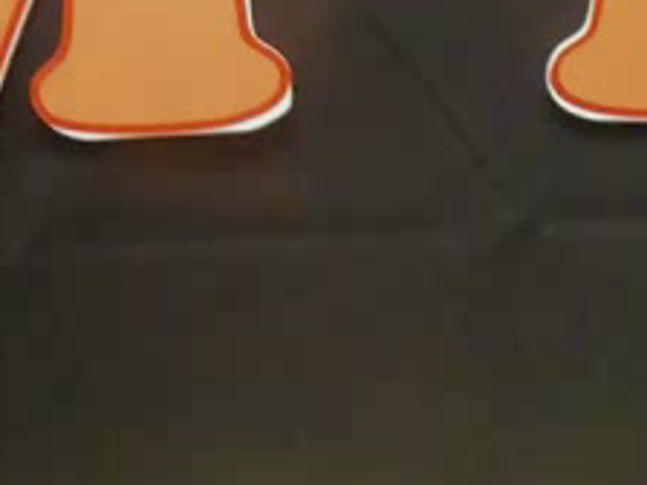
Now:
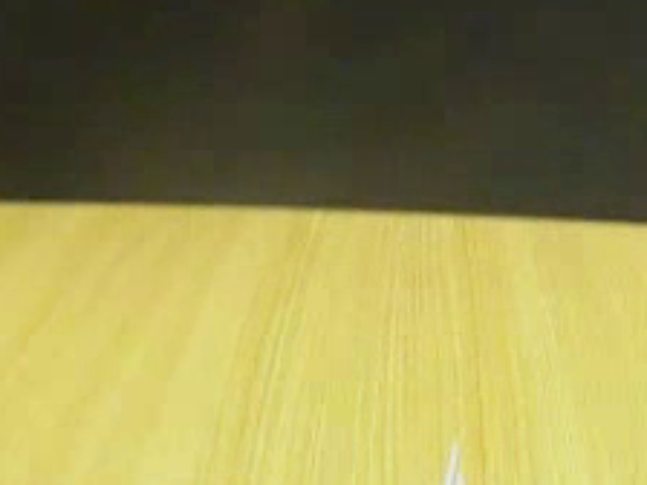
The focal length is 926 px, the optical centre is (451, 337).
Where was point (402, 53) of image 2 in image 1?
[329, 437]
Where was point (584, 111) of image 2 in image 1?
[498, 463]
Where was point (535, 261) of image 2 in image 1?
out of view
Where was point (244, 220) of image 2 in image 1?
out of view
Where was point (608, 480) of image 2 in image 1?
out of view
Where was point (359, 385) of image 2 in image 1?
out of view
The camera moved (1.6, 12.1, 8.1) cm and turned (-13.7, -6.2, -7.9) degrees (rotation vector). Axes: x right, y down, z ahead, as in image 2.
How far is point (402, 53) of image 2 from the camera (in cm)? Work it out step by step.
Same point in image 1: (329, 437)
Lens distortion: too large to triangulate
Estimated depth ≈ 55.9 cm
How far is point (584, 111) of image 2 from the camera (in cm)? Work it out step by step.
Same point in image 1: (498, 463)
Lens distortion: too large to triangulate
Estimated depth ≈ 59.0 cm
